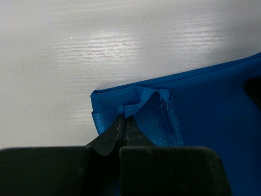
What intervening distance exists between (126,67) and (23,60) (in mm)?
103

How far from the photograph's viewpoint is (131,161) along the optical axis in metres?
0.03

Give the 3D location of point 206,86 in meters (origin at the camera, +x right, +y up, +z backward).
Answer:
(0.066, 0.010, -0.139)

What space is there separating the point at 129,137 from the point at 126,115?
0.05 m

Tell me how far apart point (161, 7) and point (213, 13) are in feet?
0.14

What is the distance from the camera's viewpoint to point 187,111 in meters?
0.15

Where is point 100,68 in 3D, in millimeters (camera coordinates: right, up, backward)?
(-28, 28, -151)

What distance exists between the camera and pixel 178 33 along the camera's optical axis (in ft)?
0.44

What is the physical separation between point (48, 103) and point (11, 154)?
0.488 ft

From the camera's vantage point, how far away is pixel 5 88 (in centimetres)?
17.0

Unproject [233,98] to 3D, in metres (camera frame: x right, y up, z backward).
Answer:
(0.091, 0.000, -0.140)

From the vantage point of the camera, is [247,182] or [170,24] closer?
[170,24]

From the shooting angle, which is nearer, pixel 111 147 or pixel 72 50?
pixel 111 147

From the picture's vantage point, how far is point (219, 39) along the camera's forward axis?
0.13 m

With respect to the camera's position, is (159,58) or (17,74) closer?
(159,58)

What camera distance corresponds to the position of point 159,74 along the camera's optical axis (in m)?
0.14

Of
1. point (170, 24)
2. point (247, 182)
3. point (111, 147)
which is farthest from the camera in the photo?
point (247, 182)

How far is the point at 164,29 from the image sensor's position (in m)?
0.14

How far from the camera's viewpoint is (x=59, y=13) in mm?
142

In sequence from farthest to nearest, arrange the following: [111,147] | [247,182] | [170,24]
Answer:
1. [247,182]
2. [170,24]
3. [111,147]

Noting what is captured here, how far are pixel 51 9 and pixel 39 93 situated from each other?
3.19 inches

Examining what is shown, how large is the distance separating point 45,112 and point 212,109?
167mm

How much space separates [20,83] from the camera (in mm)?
166
